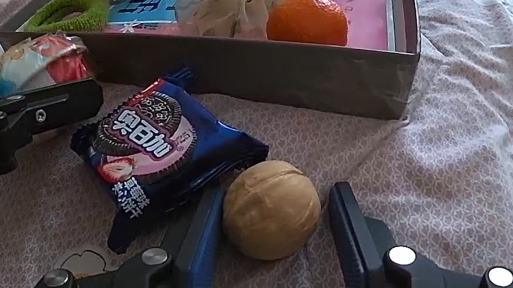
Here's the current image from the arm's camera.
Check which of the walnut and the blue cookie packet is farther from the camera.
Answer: blue cookie packet
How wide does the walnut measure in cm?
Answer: 3.3
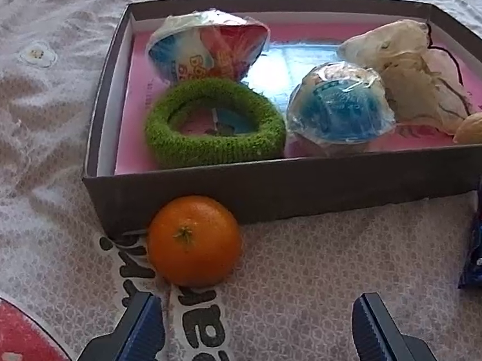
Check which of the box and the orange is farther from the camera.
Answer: box
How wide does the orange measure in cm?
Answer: 3.9
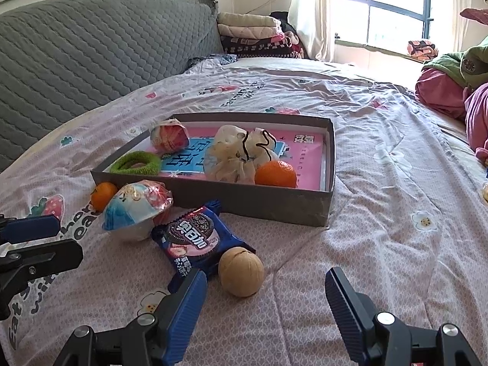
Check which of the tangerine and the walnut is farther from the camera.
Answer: tangerine
